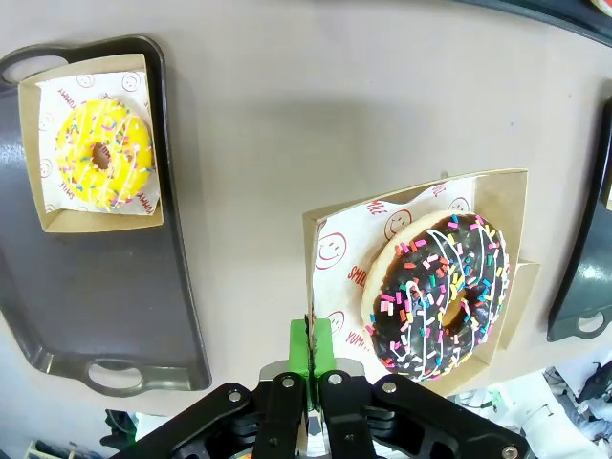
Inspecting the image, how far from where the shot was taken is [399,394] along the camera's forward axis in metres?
0.093

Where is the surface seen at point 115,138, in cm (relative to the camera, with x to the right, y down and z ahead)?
(-14.9, -7.5, 23.7)

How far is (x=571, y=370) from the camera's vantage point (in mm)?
1529

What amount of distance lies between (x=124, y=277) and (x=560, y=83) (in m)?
0.524

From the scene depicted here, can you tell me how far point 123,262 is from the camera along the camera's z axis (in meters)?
0.326

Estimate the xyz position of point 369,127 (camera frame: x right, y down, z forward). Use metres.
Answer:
(0.057, -0.094, 0.294)

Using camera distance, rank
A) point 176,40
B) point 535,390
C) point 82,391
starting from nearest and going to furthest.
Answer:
1. point 176,40
2. point 82,391
3. point 535,390

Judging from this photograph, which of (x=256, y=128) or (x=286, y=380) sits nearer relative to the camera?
(x=286, y=380)

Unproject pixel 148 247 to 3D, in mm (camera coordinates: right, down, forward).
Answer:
(-156, 13, 321)

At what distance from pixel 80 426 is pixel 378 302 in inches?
93.95

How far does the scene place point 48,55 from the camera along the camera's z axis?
222mm

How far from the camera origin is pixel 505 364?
1.531ft

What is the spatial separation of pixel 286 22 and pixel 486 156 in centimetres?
23.1

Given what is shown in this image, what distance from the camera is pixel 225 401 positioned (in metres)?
0.093

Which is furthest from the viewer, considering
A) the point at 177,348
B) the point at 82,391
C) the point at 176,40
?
the point at 82,391

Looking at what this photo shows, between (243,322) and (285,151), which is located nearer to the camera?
(285,151)

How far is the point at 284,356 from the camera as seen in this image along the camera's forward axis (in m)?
0.402

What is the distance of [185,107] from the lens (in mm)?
272

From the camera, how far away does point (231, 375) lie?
0.412 m

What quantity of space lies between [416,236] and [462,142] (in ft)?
0.653

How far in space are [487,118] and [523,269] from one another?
0.204m

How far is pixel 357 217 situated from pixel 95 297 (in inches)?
13.19
